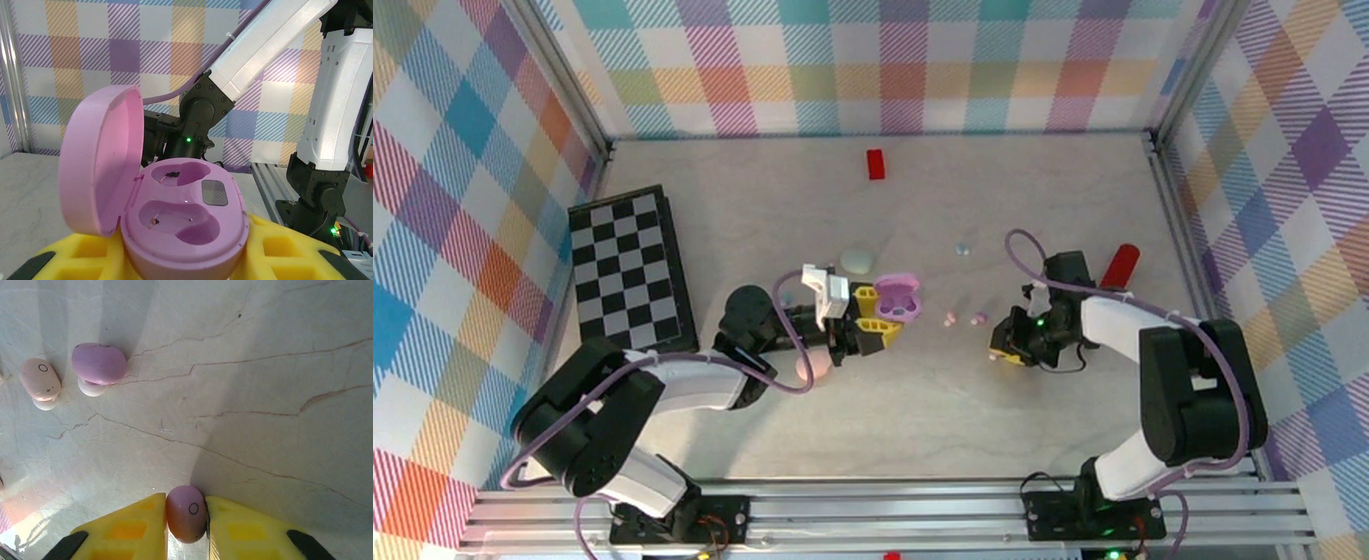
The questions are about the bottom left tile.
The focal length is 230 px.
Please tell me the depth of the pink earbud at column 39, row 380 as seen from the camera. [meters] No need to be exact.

0.11 m

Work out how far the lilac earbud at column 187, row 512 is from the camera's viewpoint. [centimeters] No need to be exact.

8 cm

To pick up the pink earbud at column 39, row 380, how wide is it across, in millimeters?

16 mm

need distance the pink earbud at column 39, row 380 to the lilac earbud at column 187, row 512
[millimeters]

92 mm

